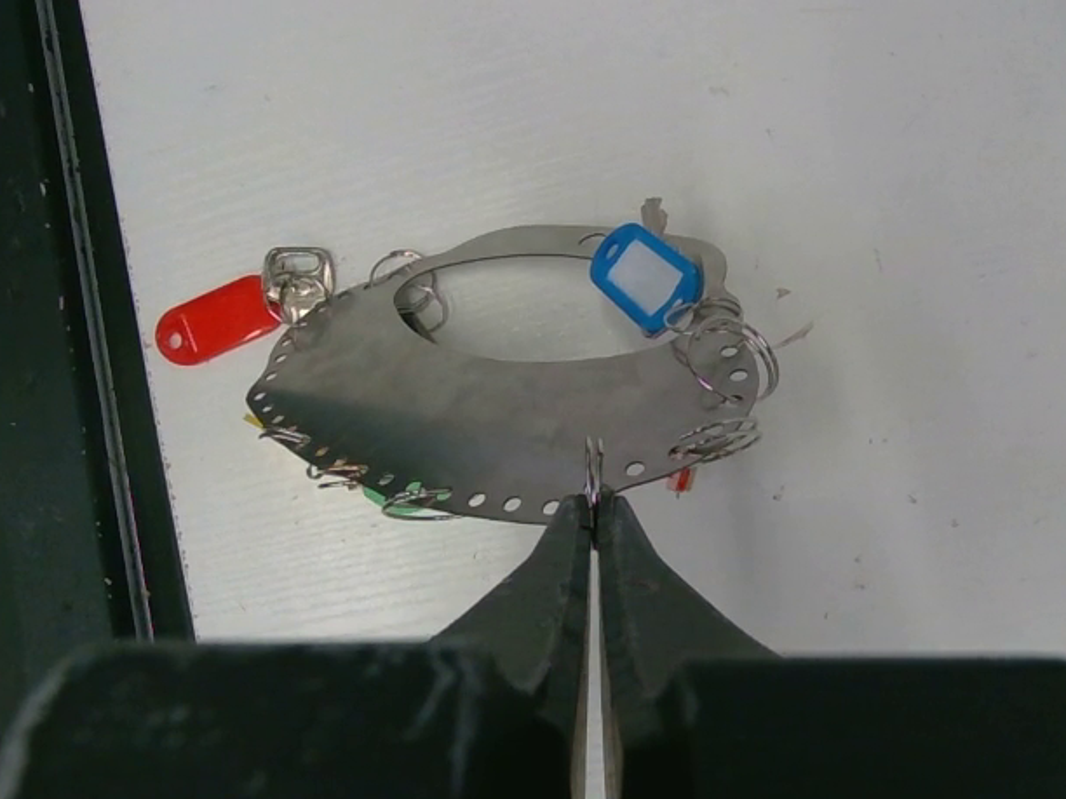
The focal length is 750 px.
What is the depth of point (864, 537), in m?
0.262
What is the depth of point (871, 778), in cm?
3.0
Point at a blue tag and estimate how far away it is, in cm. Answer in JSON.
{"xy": [645, 274], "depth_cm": 23.3}
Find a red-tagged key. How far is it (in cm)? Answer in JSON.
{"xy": [223, 317], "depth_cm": 27.4}
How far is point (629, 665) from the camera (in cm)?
7.3
